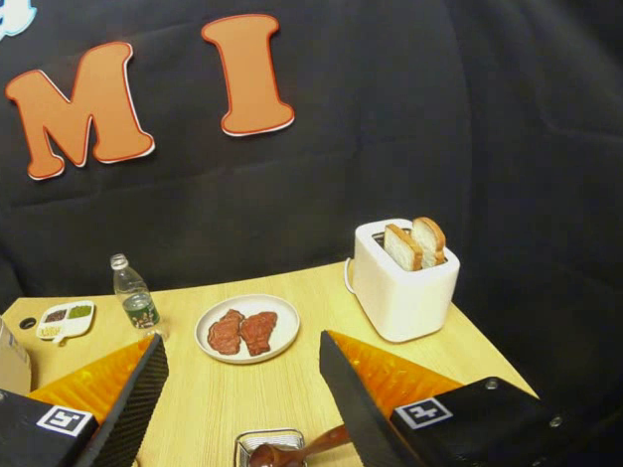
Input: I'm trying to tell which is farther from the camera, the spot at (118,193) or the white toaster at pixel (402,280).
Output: The spot at (118,193).
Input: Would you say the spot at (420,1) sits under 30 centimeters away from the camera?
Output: No.
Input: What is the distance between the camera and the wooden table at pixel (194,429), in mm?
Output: 358 millimeters.
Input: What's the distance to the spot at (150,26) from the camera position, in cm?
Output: 46.5 centimeters.
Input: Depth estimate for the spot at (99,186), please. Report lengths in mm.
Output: 606 millimeters.
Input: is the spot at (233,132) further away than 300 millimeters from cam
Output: Yes.
